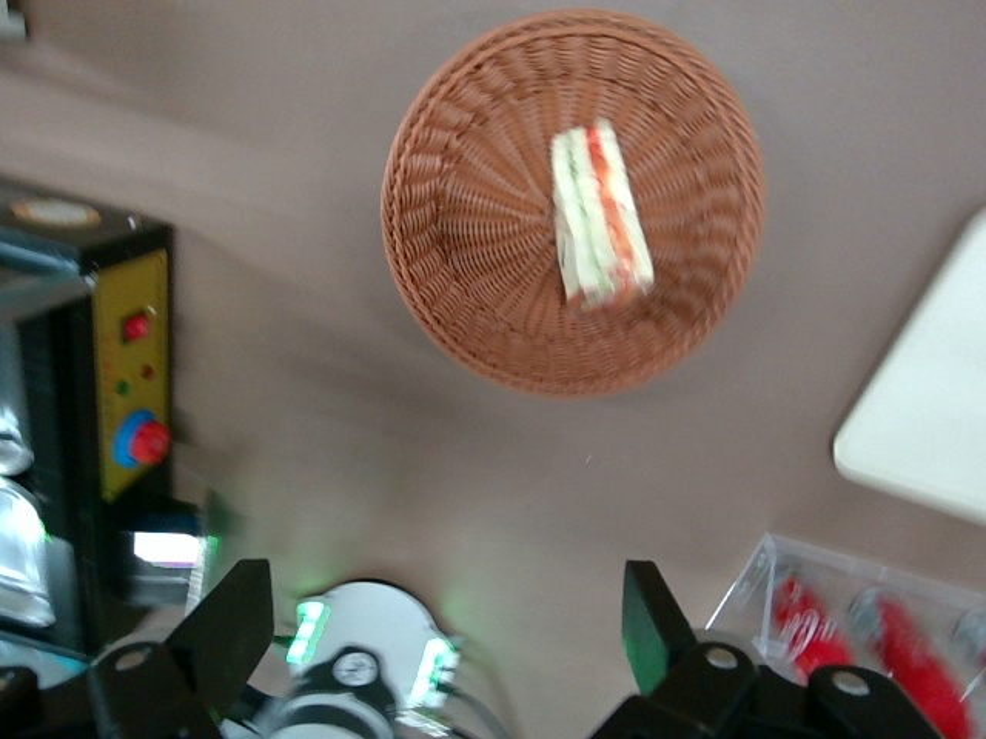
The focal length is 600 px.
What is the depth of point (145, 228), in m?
0.53
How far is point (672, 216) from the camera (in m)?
0.49
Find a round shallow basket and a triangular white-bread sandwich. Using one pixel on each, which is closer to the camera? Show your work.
Round shallow basket: pixel (467, 183), depth ≈ 50.1 cm
Triangular white-bread sandwich: pixel (604, 257), depth ≈ 40.0 cm
Compare the depths: 40.0 < 50.1
Closer: triangular white-bread sandwich
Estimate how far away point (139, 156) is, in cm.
53.7
